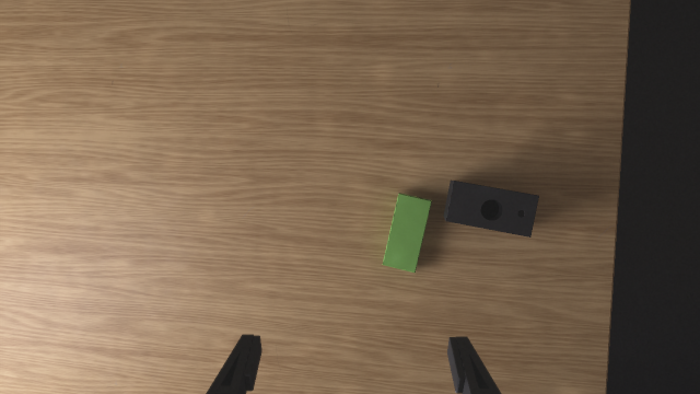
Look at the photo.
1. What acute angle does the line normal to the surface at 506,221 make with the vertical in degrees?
1
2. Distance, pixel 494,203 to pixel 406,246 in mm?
102
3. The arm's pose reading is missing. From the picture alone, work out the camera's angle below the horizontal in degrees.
80
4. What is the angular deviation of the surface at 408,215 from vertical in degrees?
90
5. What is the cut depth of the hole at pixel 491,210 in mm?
23
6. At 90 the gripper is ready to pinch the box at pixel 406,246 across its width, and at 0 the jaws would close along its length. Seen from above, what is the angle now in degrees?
78
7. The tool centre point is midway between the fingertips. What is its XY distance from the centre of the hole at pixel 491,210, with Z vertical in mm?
87
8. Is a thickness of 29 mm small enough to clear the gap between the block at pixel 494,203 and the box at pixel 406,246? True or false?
False.
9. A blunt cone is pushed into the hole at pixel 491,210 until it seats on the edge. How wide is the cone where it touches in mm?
20
